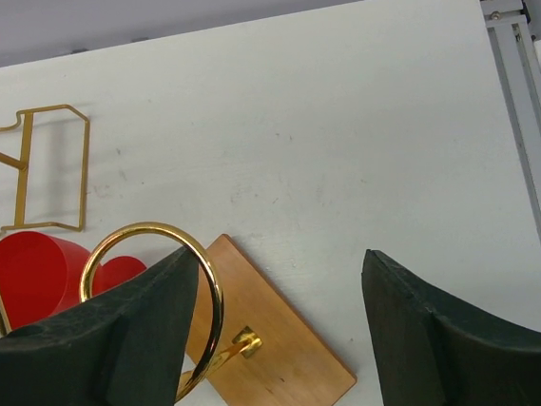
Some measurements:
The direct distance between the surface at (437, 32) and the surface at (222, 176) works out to 32.4cm.
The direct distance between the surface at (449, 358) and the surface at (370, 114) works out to 46.0cm.
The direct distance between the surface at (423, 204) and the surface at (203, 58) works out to 33.9cm.
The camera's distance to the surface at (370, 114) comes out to 50.0cm.
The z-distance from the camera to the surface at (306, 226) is 48.5cm.
